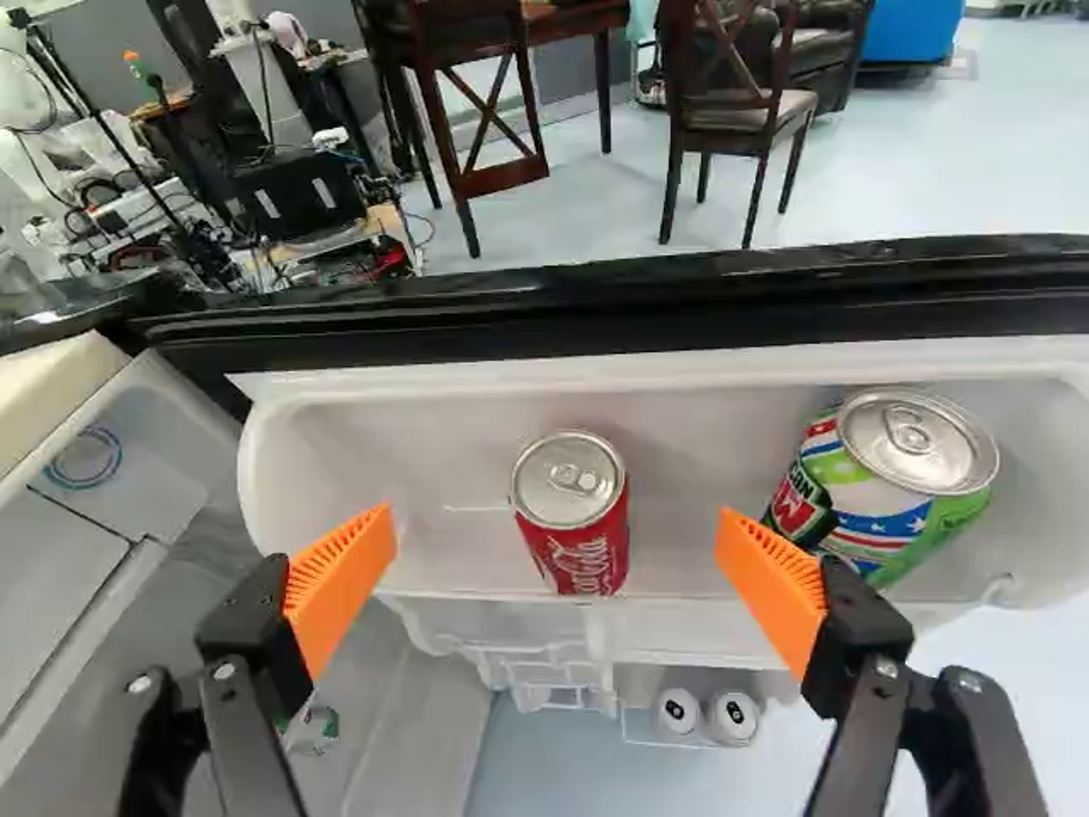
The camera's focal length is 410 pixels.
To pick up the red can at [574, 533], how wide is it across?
5 cm
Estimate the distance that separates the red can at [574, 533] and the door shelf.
9 cm
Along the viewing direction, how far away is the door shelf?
19 cm
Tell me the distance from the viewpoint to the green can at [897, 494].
15 cm
